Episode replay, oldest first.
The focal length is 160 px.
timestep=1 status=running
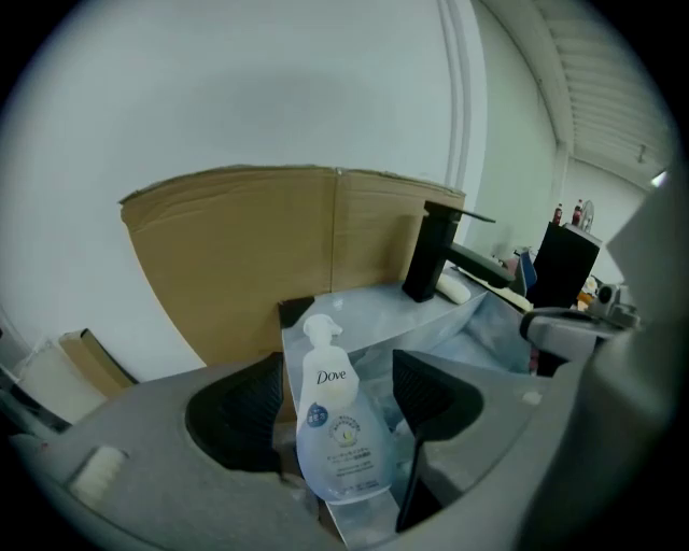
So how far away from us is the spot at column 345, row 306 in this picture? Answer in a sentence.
It's roughly 0.26 meters from the lens.
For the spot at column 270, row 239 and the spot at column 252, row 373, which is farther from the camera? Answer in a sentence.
The spot at column 270, row 239 is more distant.
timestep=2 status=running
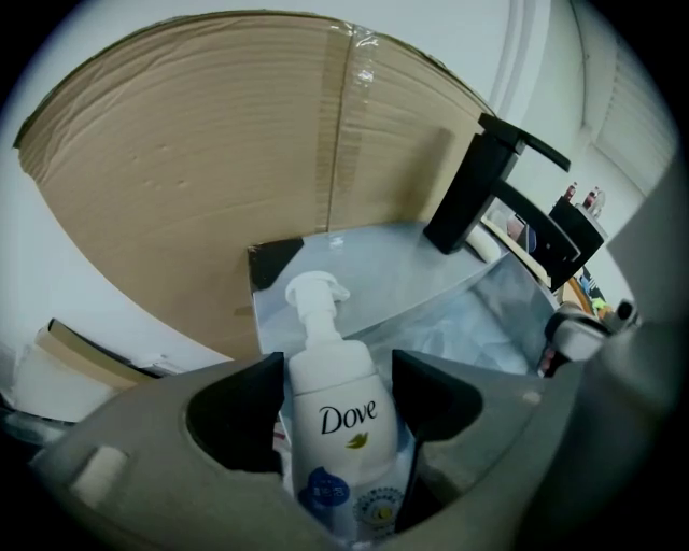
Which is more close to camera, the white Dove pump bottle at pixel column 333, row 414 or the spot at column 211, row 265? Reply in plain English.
The white Dove pump bottle at pixel column 333, row 414, by the look of it.
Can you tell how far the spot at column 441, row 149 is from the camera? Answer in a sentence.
I'd say 0.15 meters.
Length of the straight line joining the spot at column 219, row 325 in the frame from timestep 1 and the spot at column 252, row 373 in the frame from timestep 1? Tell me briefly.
Around 0.25 meters, point to point.
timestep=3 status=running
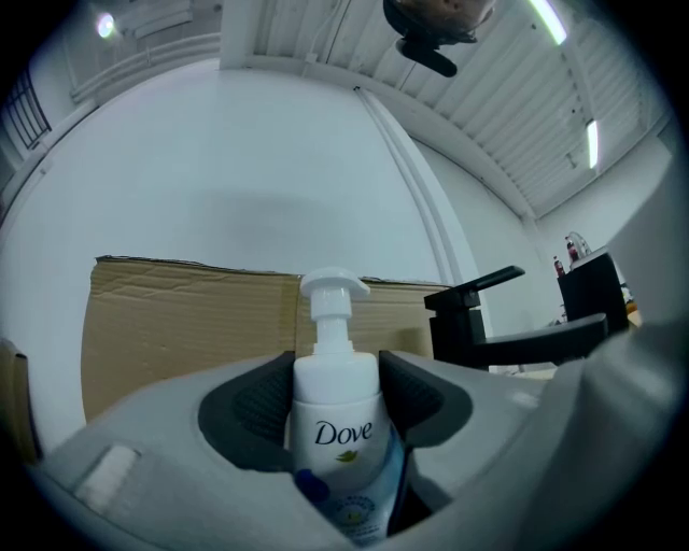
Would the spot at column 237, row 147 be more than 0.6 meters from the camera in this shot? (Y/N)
N
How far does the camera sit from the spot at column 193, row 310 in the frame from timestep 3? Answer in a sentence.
I'd say 0.12 meters.
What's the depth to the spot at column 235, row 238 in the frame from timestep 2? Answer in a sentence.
It's about 0.14 meters away.
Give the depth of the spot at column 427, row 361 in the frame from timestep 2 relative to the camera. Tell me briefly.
Close to 0.07 meters.
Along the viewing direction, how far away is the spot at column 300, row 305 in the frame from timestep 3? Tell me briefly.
0.16 meters.
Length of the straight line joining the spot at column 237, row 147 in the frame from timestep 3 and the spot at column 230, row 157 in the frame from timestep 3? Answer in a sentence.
It comes to 0.04 meters.
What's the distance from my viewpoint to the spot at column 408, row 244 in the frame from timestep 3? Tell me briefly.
Depth: 0.30 meters.
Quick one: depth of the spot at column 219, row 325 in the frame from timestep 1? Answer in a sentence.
It's 0.23 meters away.
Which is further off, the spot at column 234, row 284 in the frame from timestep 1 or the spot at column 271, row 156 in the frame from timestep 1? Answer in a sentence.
That would be the spot at column 234, row 284 in the frame from timestep 1.
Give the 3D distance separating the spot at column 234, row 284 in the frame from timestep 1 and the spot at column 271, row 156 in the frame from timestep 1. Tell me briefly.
About 0.19 meters apart.
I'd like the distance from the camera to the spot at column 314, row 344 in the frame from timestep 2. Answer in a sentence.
That's 0.08 meters.
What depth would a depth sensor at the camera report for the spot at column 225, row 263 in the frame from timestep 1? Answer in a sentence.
I'd estimate 0.19 meters.
